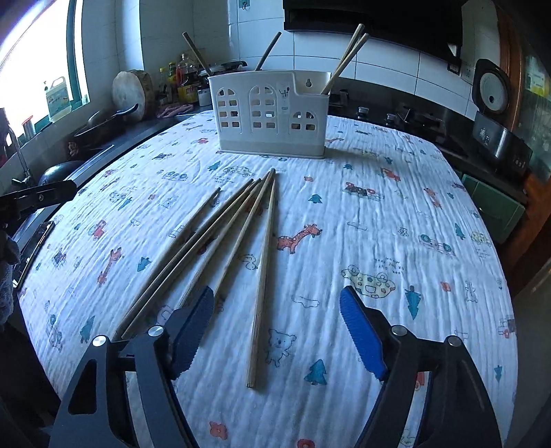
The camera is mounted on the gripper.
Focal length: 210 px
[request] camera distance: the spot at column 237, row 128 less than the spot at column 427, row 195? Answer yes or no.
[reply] No.
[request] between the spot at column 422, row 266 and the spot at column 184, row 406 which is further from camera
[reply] The spot at column 422, row 266.
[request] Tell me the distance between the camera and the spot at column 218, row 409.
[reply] About 3.9 inches.
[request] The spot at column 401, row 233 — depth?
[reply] About 8.2 inches.
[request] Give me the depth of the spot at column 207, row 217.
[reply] About 9.2 inches.
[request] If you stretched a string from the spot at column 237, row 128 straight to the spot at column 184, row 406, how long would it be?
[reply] About 14.6 inches.
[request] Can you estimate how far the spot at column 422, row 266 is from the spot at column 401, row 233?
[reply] About 1.8 inches.
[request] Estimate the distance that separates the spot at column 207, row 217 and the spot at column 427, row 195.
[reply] About 12.5 inches.
